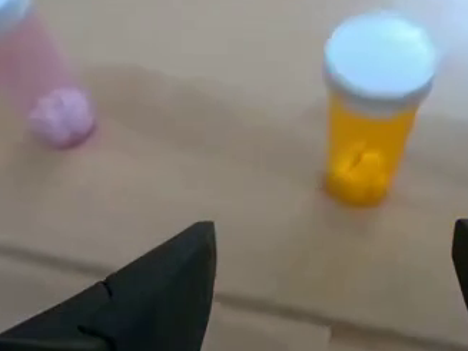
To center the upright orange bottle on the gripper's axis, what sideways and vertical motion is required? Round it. Right: 1 centimeter; up: 3 centimeters.
